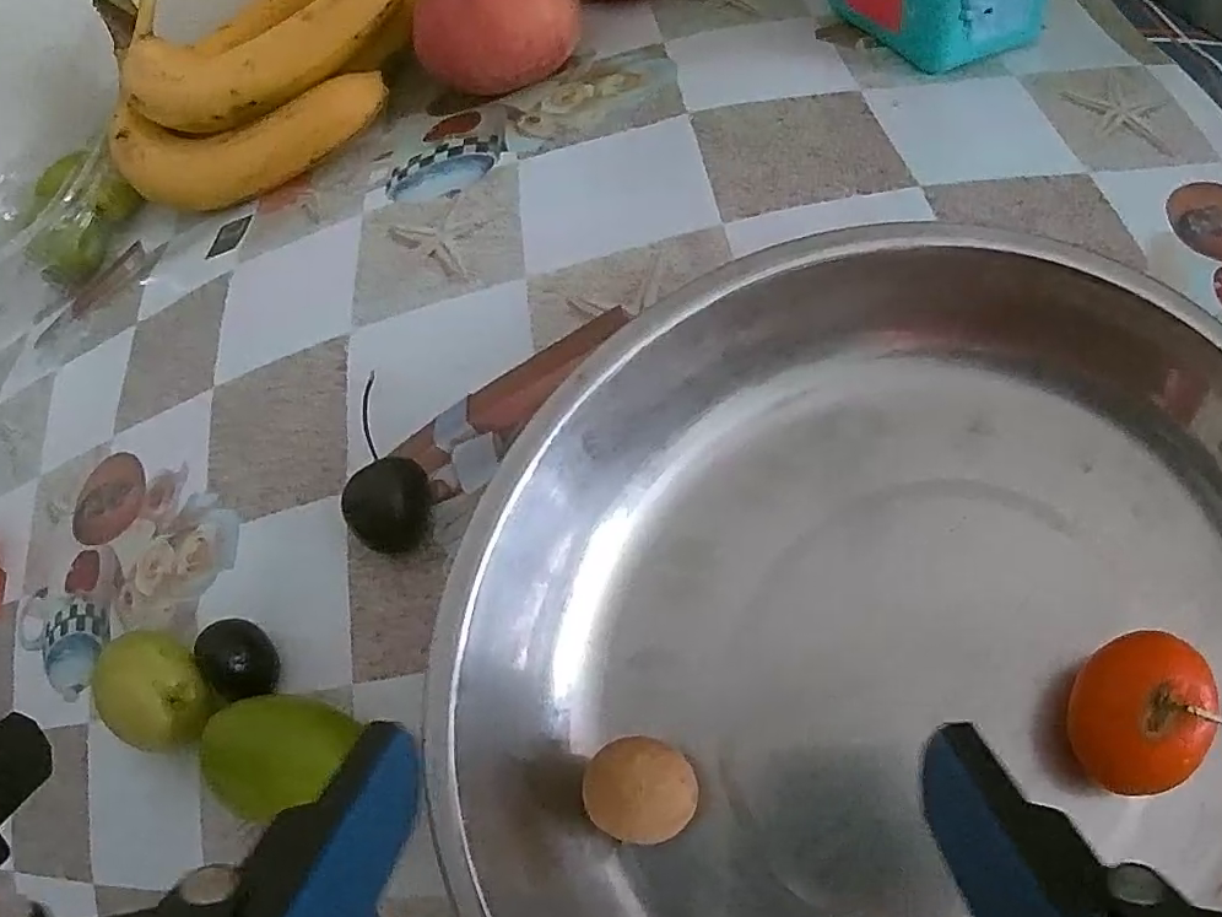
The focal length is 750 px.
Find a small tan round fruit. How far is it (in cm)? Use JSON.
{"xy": [639, 788], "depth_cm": 15.6}
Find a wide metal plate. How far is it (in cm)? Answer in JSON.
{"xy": [915, 377], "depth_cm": 19.2}
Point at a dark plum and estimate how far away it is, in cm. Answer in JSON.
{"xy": [237, 656], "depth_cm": 19.1}
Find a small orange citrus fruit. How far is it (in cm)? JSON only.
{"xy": [1142, 711], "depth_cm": 12.9}
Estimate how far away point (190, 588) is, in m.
0.224
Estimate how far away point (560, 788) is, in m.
0.170
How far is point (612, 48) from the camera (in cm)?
27.7
